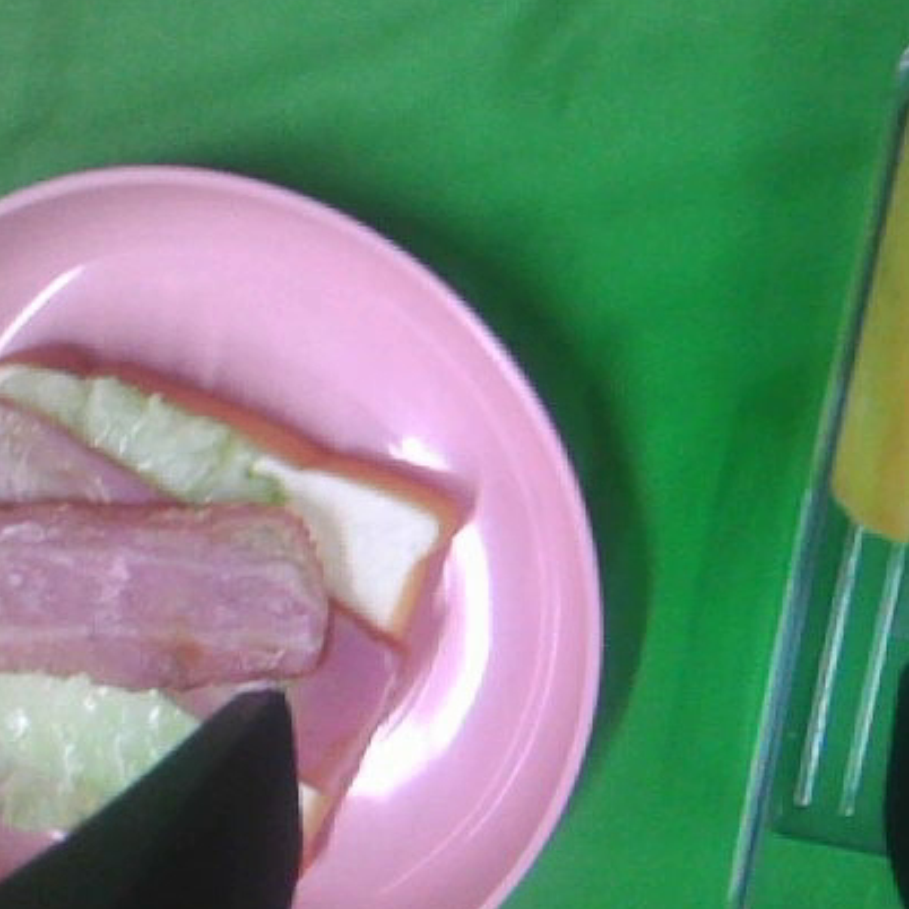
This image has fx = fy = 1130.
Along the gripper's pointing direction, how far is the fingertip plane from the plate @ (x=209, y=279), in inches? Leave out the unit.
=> 7.2
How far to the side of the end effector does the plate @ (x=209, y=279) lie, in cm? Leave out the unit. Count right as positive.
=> -8.8
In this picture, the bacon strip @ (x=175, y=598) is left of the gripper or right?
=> left
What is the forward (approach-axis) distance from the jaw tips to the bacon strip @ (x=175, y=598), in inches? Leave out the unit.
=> 5.5
